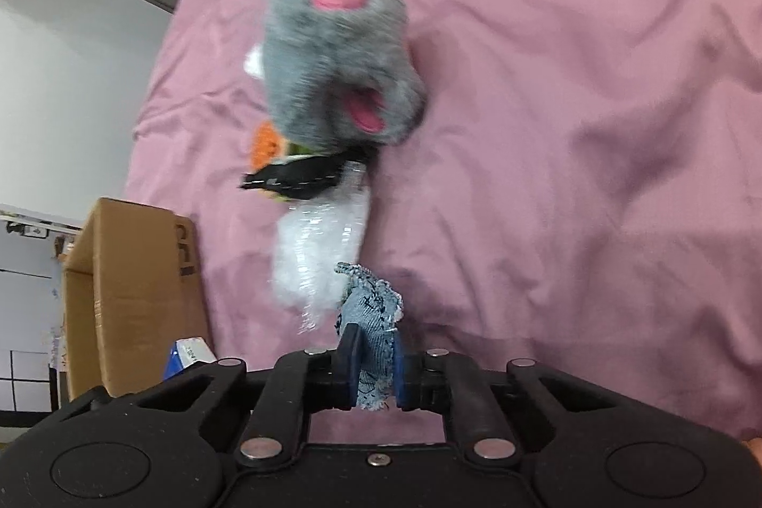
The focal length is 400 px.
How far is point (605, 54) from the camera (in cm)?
13.4
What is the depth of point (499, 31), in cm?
16.9
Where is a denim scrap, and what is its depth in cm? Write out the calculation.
Pixel: (372, 304)
Opposite edges: (368, 271), (370, 410)
Size in the image = √((370 - 368)² + (410 - 271)²) = 139 px
Actual size ≈ 5.0 cm
Depth = focal length · actual size / size in the image = 400 · 5.0 / 139 = 14.4 cm
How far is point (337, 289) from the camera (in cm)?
17.6
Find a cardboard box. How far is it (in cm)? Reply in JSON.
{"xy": [132, 282], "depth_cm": 25.4}
